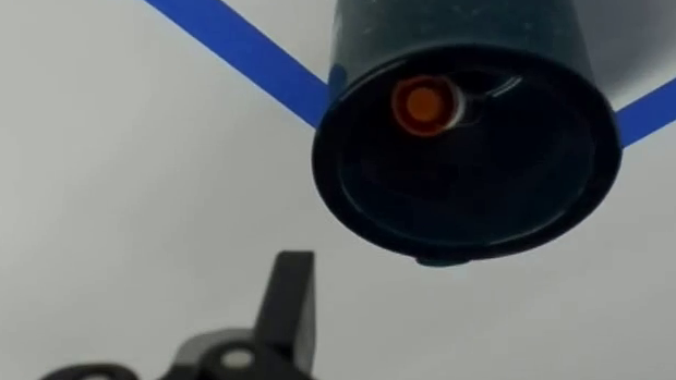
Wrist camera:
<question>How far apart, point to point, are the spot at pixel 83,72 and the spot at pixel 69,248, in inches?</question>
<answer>around 5.4in</answer>
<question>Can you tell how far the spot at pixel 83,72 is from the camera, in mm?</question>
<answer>around 375mm</answer>
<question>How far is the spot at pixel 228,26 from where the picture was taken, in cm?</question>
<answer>around 35.1cm</answer>
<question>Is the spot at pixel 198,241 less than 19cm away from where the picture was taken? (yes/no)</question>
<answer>no</answer>
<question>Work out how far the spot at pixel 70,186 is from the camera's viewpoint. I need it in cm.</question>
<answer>around 43.4cm</answer>
